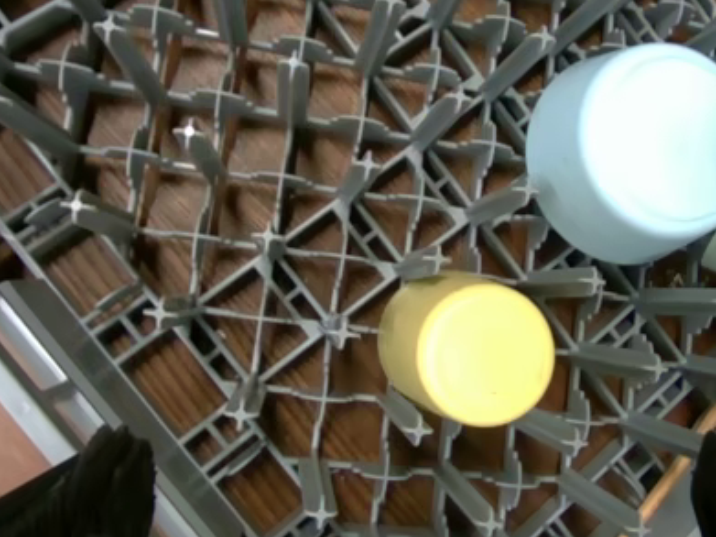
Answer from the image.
Looking from the camera, how much further away is the spot at pixel x=158, y=356 than the spot at pixel x=26, y=488?
That's about 0.254 m.

Does the gap between the lens and the spot at pixel x=641, y=176 exceed 0.4 m? Return a boolean.
False

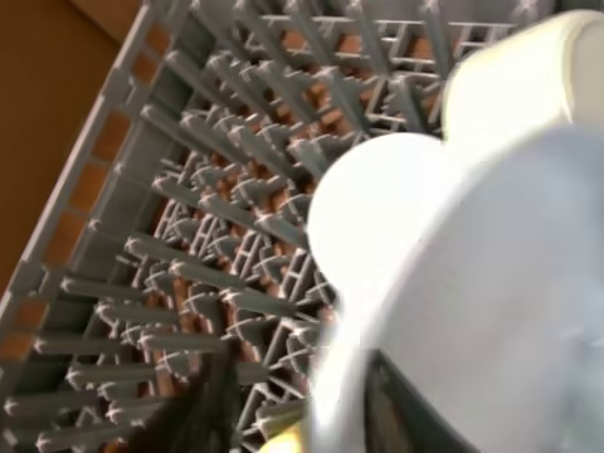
Does the gap between the lens and the spot at pixel x=107, y=179 exceed 0.3 m? Return a boolean.
True

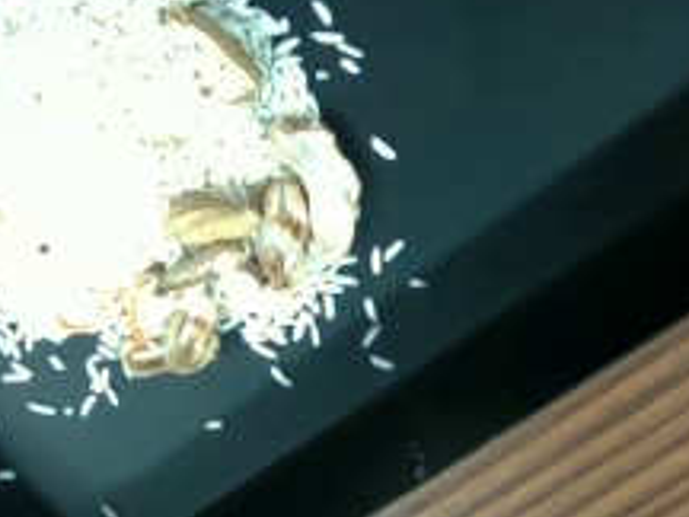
Does the gap between the lens and the spot at pixel x=352, y=323 exceed 0.4 m? Return a boolean.
False

